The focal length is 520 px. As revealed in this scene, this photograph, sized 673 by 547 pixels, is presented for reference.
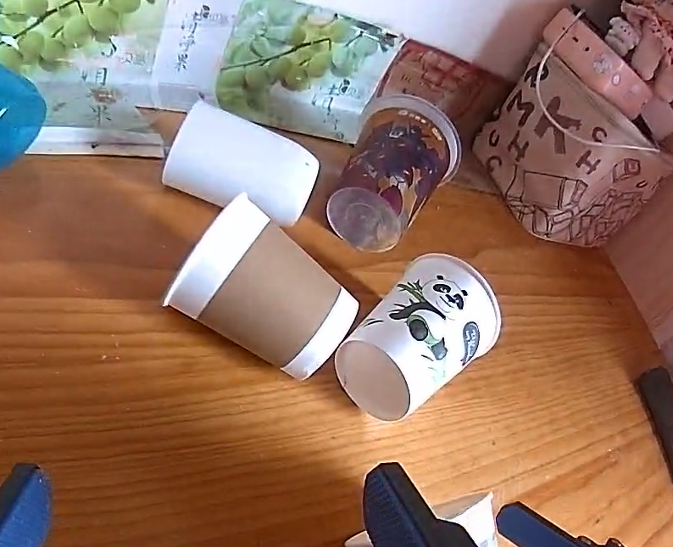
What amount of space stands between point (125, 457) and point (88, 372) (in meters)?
0.046

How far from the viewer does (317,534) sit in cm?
22.9

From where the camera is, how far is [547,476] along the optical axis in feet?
1.081

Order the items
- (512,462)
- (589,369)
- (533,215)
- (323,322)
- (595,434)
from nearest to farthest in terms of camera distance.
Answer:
(323,322), (512,462), (595,434), (589,369), (533,215)

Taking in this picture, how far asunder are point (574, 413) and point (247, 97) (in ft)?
1.252

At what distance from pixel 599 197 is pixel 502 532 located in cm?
40.6

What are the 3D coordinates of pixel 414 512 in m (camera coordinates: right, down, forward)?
(0.018, 0.047, 0.097)

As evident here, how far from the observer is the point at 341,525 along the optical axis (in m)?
0.238

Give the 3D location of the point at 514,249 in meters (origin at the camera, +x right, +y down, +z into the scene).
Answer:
(0.176, -0.026, 0.494)

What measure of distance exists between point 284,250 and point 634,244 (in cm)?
53.1

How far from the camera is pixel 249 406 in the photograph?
0.256 metres

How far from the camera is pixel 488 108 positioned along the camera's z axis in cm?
56.7

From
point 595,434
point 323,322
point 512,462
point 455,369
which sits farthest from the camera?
point 595,434

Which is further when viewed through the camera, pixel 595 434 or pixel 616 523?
pixel 595 434

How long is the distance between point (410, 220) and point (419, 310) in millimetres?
102

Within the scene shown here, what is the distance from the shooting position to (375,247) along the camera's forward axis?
1.203 ft

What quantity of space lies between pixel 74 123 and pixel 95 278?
143 mm

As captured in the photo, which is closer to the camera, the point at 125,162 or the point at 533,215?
the point at 125,162

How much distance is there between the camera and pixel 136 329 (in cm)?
25.2

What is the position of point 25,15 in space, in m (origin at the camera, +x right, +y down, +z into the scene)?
(-0.213, -0.201, 0.302)

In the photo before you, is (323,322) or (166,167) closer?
(323,322)

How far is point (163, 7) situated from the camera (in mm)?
347

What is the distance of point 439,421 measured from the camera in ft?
1.017
